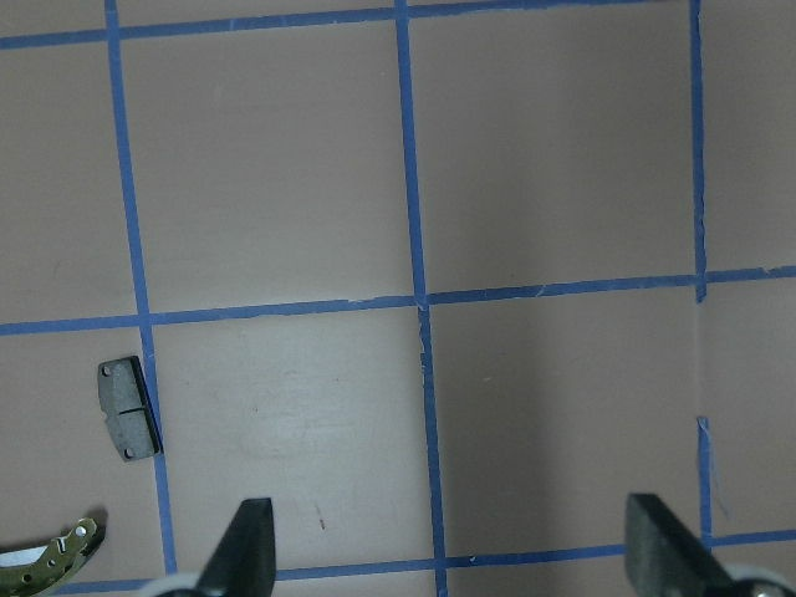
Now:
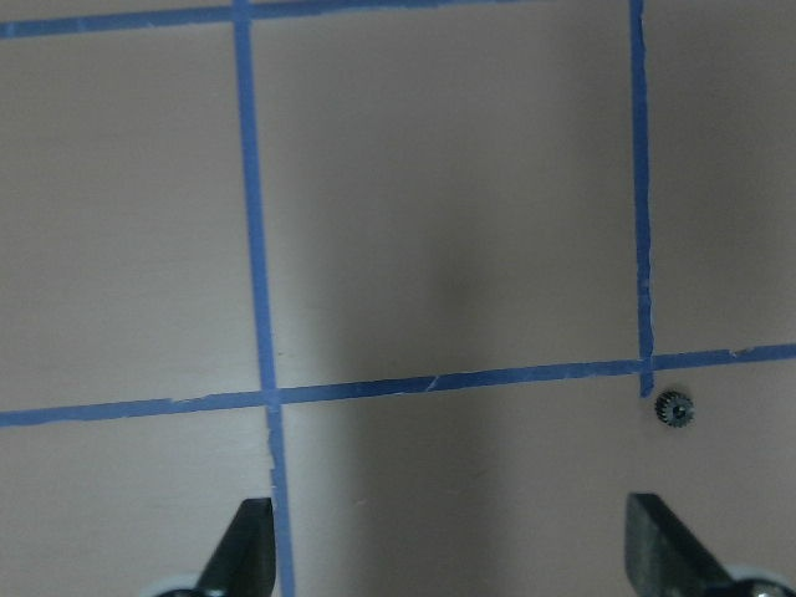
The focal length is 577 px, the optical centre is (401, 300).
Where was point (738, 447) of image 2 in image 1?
[769, 342]
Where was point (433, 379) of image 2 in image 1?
[541, 288]
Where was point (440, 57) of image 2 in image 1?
[552, 49]
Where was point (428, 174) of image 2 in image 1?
[541, 135]
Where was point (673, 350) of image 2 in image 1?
[721, 267]
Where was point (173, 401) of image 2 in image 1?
[350, 301]
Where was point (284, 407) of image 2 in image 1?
[431, 307]
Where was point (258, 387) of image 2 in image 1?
[412, 292]
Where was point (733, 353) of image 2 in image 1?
[766, 271]
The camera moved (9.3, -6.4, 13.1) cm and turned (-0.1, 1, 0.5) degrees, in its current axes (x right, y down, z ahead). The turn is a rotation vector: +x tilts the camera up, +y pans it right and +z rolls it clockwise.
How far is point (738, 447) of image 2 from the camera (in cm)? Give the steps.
Match in image 1: (769, 342)
Lens distortion: small
Corrected for the turn = (769, 342) rotated by (0.1, -1, -0.5) degrees = (755, 337)
Shift in y = 337 - 447 = -110 px
Pixels from centre = 337 - 300 = 37 px
Depth = (focal length × move down - pixels from centre × move ahead) / shift = (577 × (-6.4) - 37 × 13.1) / (-110) = (-3692.8 - 484.7) / (-110) = -4177.5 / (-110) = 38.0 cm
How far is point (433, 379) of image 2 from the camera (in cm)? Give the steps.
Match in image 1: (541, 288)
Lens distortion: small
Corrected for the turn = (541, 288) rotated by (0.1, -1, -0.5) degrees = (530, 286)
Shift in x = 530 - 433 = 97 px
Pixels from centre = 530 - 401 = 129 px
Depth = (focal length × move right - pixels from centre × move ahead) / shift = (577 × 9.3 - 129 × 13.1) / 97 = (5366.1 - 1689.9) / 97 = 3676.2 / 97 = 37.9 cm
